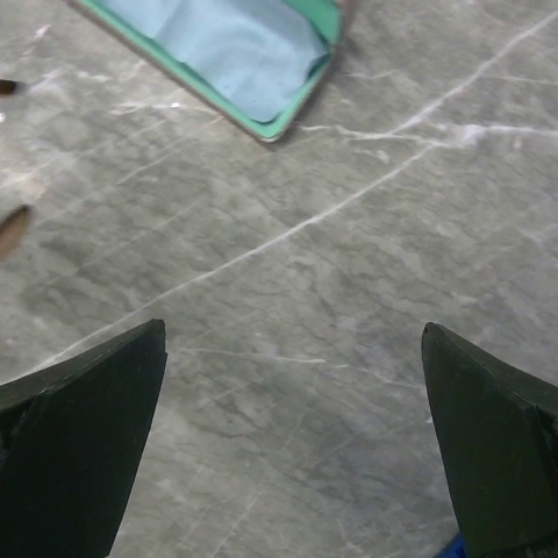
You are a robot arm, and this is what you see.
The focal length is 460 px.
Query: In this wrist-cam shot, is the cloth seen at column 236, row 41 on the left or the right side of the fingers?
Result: Left
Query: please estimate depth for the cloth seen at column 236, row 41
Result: 0.259 m
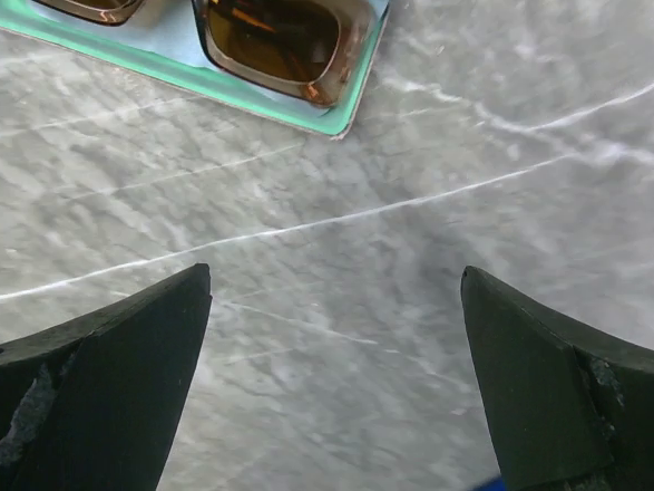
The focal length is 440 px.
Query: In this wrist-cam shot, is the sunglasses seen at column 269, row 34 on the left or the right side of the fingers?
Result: Left
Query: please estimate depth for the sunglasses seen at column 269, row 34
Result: 0.170 m
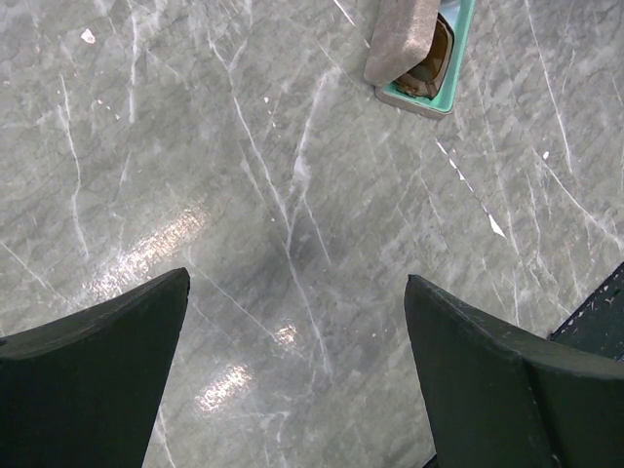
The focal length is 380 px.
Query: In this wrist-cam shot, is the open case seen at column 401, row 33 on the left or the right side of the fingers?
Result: Right
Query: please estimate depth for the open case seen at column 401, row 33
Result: 0.249 m
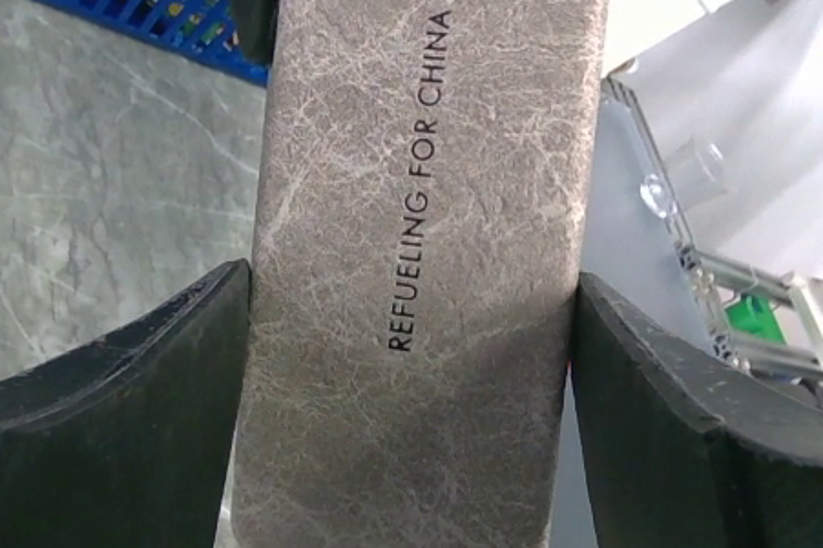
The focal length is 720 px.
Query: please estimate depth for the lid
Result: 0.134 m
